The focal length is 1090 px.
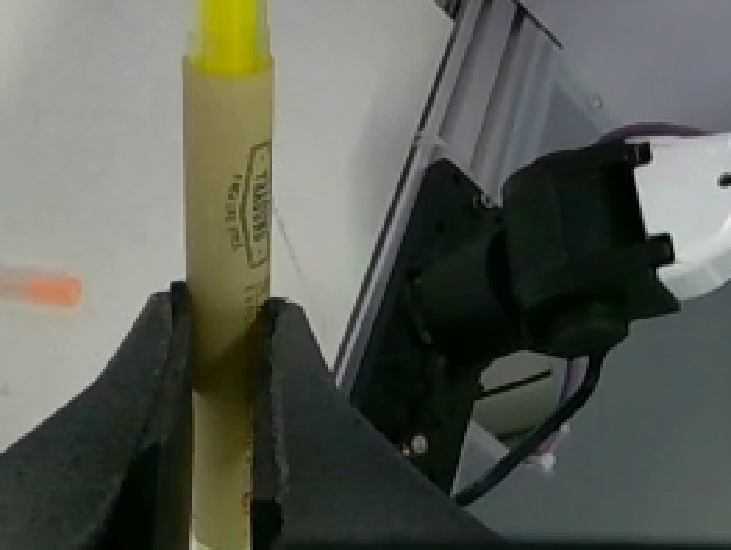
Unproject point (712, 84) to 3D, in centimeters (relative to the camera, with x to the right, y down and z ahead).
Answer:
(24.7, -13.7, 78.9)

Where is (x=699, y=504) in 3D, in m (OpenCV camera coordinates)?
(0.215, 0.148, 0.736)

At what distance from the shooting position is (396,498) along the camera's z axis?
8.4cm

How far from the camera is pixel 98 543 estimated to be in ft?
0.232

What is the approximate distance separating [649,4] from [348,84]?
25.0 centimetres

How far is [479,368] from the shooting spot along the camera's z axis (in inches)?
23.32

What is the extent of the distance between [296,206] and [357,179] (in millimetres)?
55

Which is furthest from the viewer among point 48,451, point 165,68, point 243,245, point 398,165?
point 398,165

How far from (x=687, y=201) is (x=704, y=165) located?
17mm

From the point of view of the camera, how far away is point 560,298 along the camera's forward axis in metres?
0.498

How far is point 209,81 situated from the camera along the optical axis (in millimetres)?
124

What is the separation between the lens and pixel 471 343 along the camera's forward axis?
1.847 feet

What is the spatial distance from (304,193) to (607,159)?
16.1 cm

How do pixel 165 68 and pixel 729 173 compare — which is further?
pixel 165 68

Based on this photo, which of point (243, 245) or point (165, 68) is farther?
point (165, 68)

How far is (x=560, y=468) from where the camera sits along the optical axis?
0.648 metres

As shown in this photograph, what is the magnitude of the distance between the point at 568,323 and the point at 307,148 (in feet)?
0.567

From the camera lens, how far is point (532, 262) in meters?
0.502

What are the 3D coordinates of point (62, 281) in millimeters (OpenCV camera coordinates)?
(-128, 3, 452)

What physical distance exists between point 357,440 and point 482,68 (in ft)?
2.131

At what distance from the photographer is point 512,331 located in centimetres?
54.5

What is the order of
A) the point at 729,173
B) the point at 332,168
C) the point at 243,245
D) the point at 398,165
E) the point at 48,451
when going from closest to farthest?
the point at 48,451 → the point at 243,245 → the point at 729,173 → the point at 332,168 → the point at 398,165

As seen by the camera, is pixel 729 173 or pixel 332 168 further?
pixel 332 168
